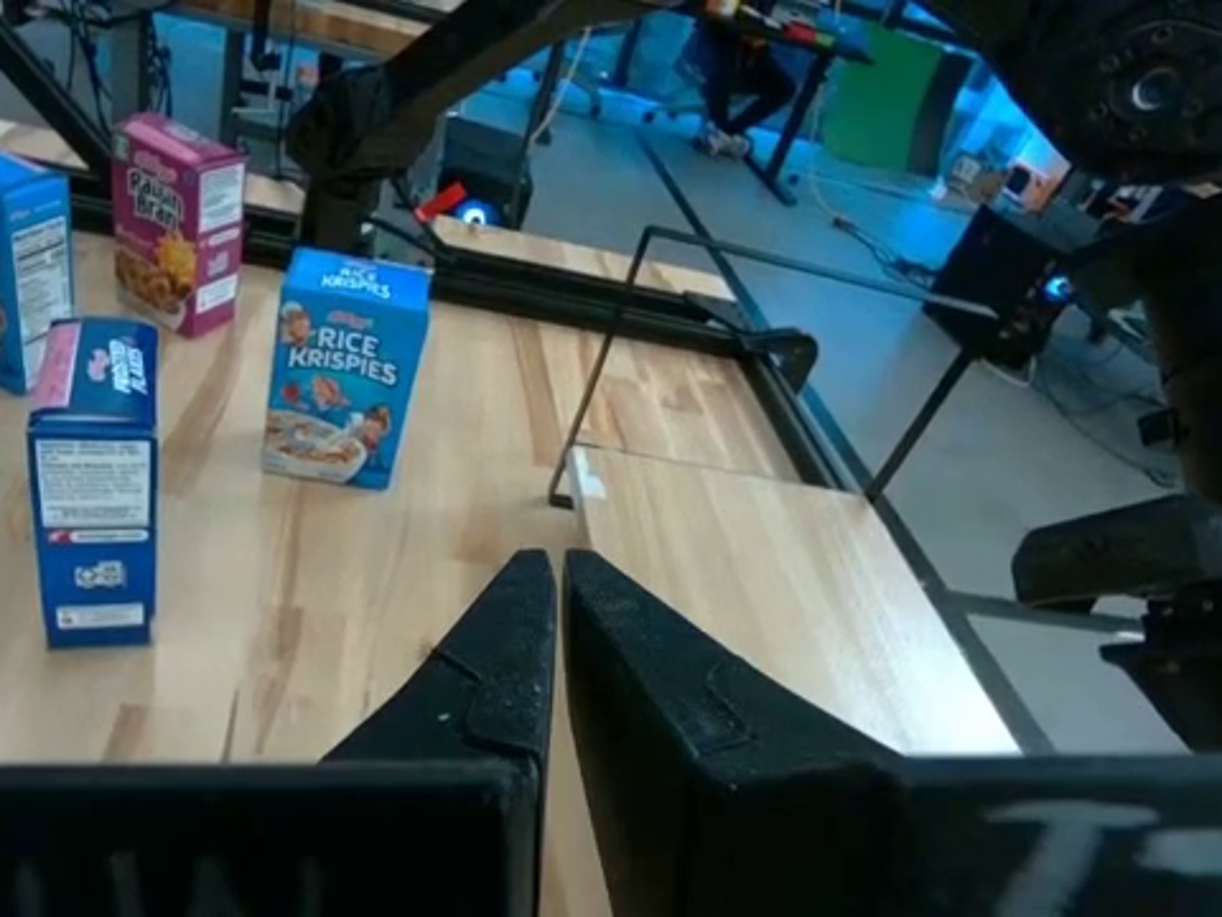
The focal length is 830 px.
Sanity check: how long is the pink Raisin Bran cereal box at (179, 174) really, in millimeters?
about 129 millimetres
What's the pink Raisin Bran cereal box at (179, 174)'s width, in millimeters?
about 83 millimetres
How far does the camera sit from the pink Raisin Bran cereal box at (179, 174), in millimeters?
about 492 millimetres
